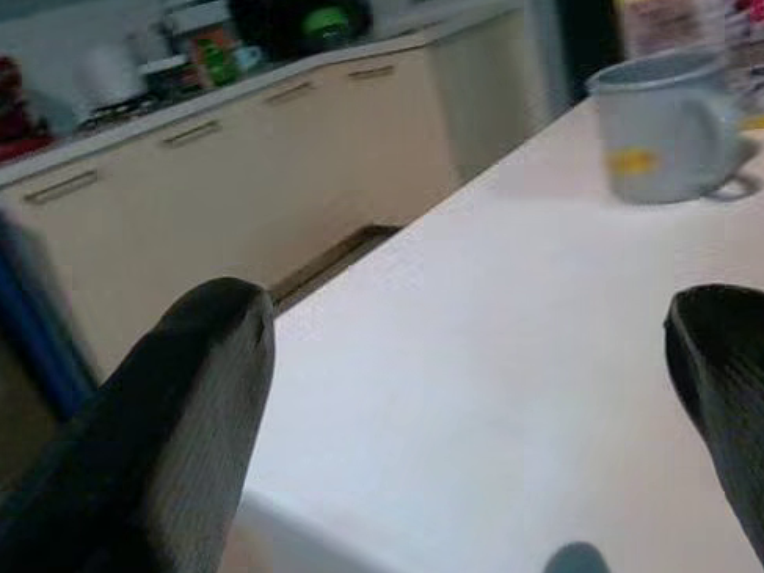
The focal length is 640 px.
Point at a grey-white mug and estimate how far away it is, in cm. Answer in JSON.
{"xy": [669, 116], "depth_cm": 36.8}
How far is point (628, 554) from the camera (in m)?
0.183
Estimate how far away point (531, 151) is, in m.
0.574
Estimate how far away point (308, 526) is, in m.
0.235
